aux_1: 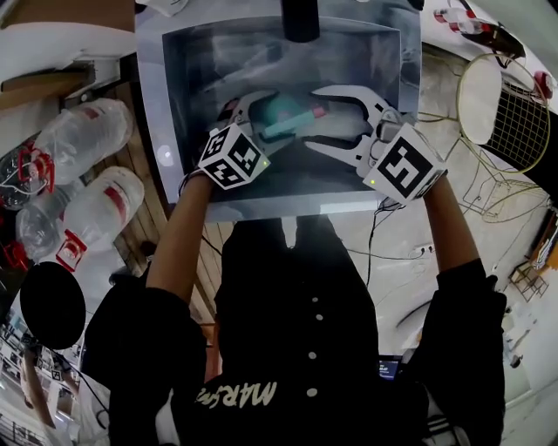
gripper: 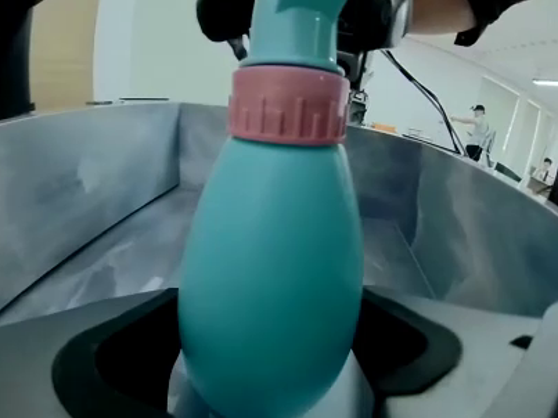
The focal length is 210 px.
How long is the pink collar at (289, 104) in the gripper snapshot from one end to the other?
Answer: 0.042 meters
